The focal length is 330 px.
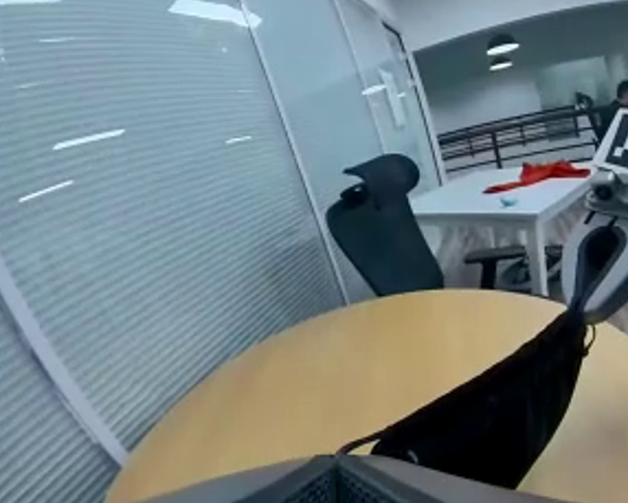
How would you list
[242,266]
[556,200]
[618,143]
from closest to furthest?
[618,143]
[242,266]
[556,200]

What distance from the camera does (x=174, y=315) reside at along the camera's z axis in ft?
2.603

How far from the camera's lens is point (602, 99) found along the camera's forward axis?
3.335m

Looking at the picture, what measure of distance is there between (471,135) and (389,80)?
202.7 centimetres

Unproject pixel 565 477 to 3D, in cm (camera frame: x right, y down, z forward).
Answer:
(28.4, 24.6, 26.3)

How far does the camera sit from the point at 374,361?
626mm

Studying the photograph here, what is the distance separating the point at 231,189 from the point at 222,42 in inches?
21.79

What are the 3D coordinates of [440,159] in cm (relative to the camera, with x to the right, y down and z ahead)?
(155.8, -117.6, 396.6)

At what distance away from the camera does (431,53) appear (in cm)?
388.0

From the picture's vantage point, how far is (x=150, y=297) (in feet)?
2.454

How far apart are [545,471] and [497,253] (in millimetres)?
1028

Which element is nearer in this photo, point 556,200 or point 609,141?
point 609,141

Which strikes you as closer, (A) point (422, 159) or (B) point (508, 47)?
(A) point (422, 159)

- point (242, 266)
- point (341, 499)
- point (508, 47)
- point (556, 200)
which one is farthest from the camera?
point (508, 47)

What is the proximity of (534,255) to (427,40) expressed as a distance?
3.437 metres

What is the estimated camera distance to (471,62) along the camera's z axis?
12.653 ft

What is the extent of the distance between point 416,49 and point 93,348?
427.0cm

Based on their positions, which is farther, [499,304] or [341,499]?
[499,304]

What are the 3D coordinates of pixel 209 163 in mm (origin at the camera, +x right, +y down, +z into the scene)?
(-310, -266, 970)

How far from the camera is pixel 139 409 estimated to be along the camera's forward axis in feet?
2.172

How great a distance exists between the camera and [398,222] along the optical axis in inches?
45.66

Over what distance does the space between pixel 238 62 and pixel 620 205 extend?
122.9 cm

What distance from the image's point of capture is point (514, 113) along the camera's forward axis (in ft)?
12.908
